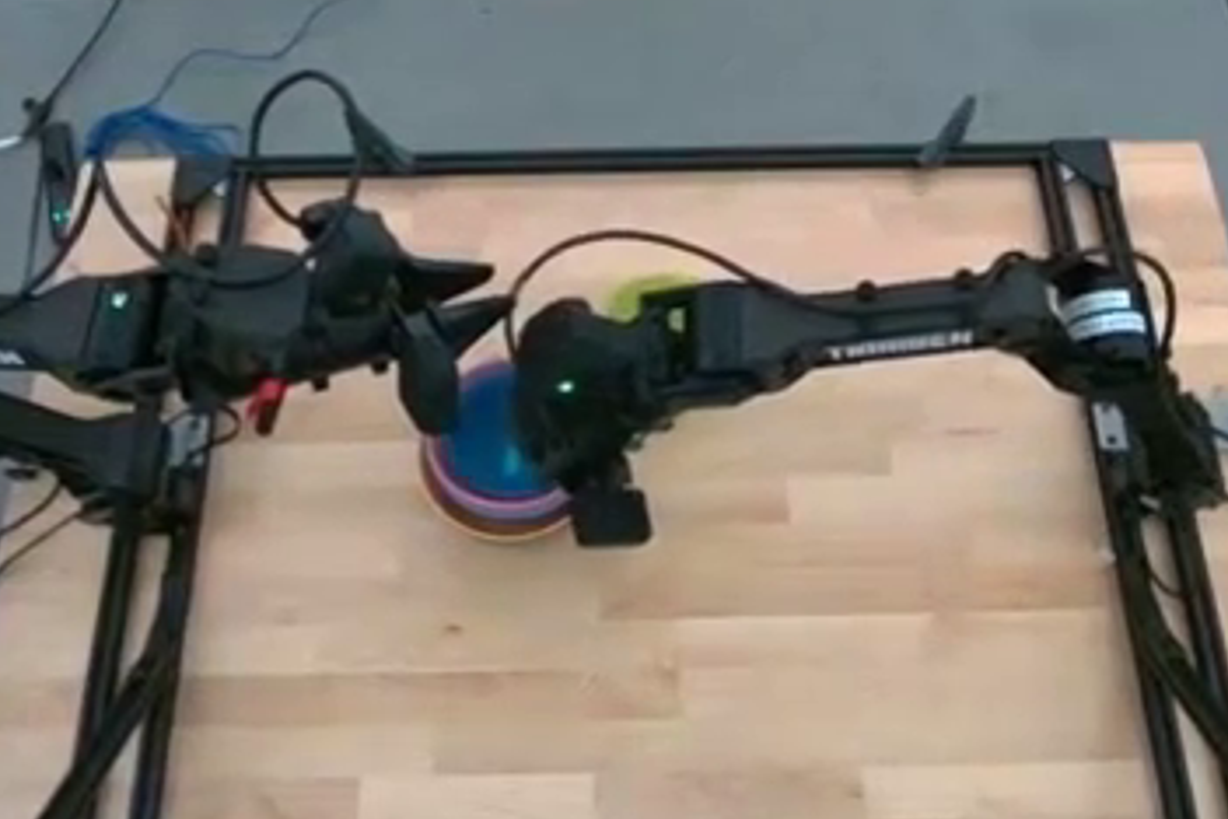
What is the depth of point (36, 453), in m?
0.853
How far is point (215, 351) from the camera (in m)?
0.645
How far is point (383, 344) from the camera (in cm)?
73.1
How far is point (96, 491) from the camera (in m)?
0.891
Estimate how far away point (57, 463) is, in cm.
87.0
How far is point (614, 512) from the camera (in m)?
0.822
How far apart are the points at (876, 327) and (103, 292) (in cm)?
47.7
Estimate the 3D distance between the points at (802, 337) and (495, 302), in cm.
21.3
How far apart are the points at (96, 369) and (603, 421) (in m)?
0.333
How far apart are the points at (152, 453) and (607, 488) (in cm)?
39.0
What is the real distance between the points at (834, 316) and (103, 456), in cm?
59.5
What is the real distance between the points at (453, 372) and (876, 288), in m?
0.272
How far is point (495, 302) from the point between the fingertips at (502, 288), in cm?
2.8
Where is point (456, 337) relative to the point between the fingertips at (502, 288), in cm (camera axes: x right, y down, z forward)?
-2.7, 3.4, -3.6
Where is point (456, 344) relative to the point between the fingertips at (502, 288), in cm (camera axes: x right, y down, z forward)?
-2.7, 3.9, -3.5
